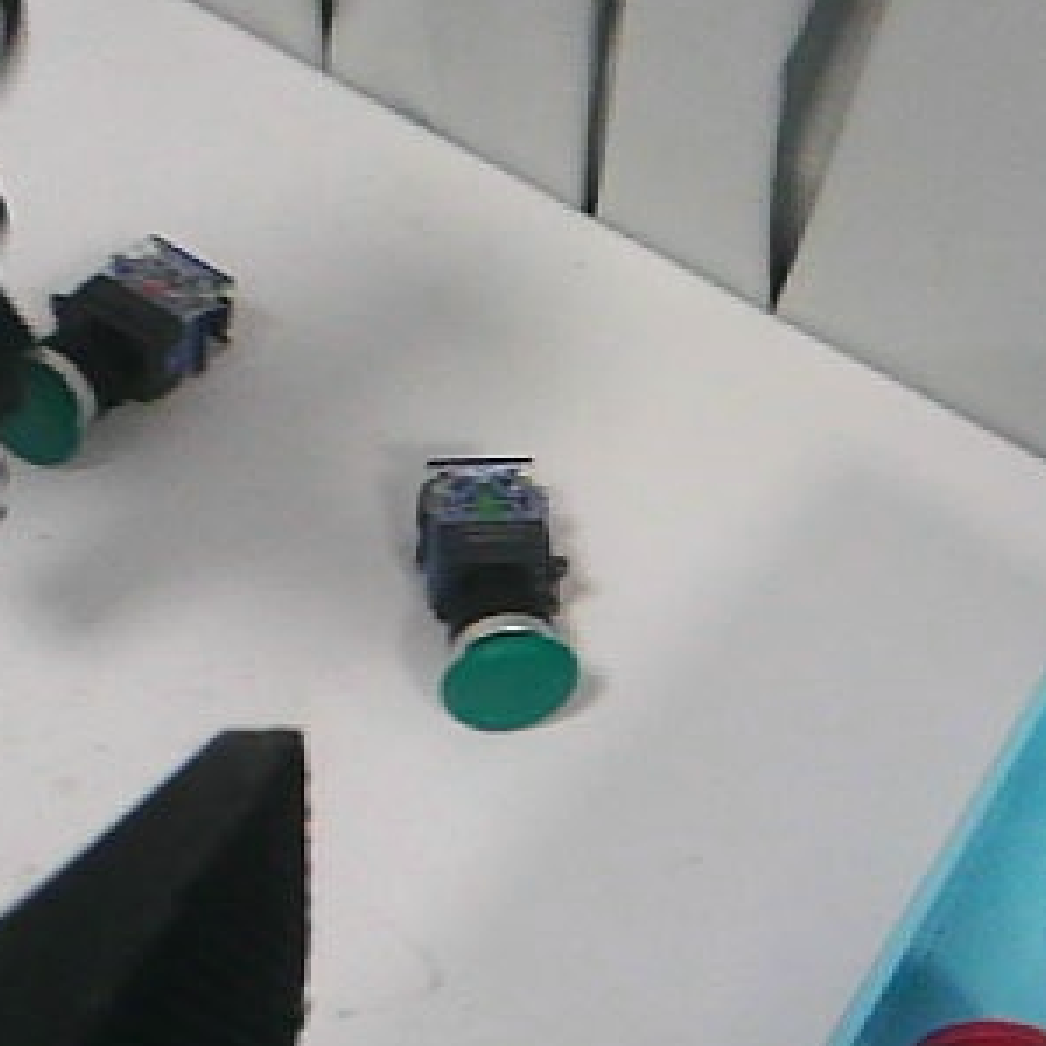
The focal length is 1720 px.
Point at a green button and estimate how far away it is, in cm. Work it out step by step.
Location: (512, 676)
Endpoints: (442, 680), (575, 680)
Size in pixels = 575 - 442 = 133 px
Physical size: about 3.6 cm
Depth = focal length * physical size / size in pixels = 1720 * 3.6 / 133 = 46.6 cm
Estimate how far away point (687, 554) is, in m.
0.542
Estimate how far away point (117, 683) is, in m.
0.471
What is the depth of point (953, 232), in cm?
54.3
